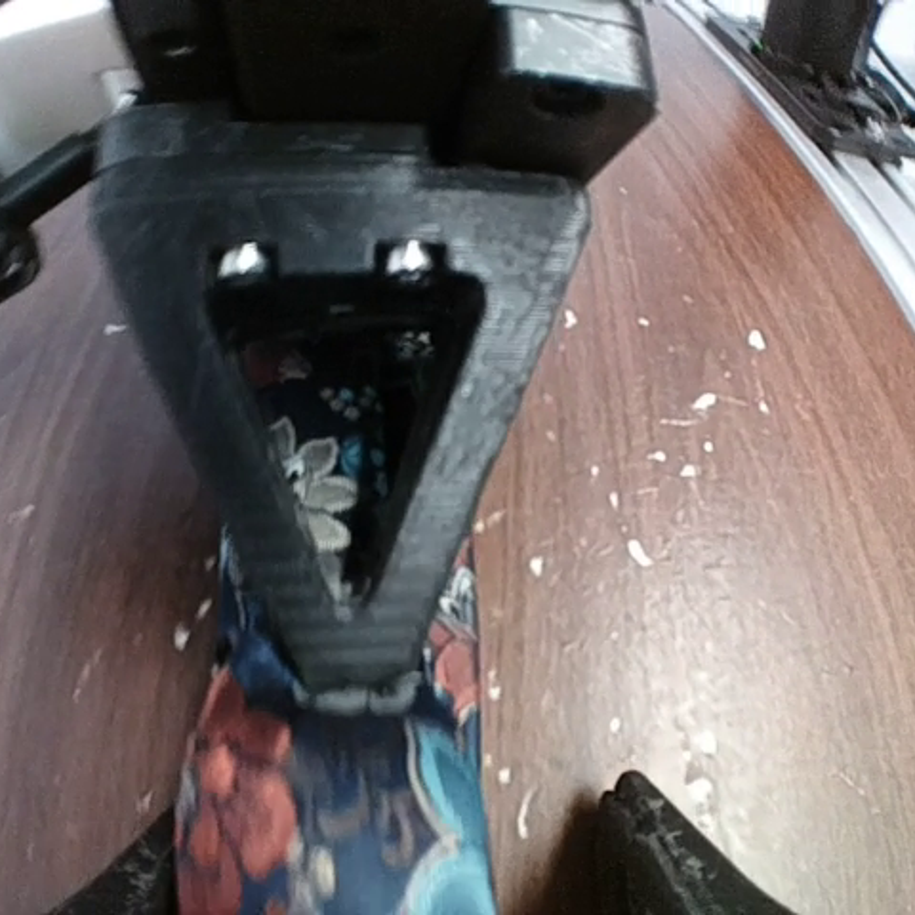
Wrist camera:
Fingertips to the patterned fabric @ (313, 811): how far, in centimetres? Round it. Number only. 4
